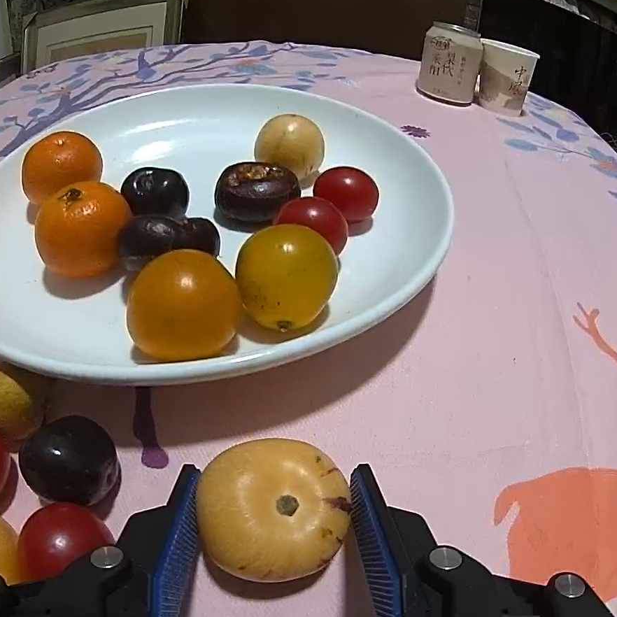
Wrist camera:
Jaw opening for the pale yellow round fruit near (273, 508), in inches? About 1.5 inches
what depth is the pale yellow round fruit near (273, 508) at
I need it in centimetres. About 10.1 centimetres
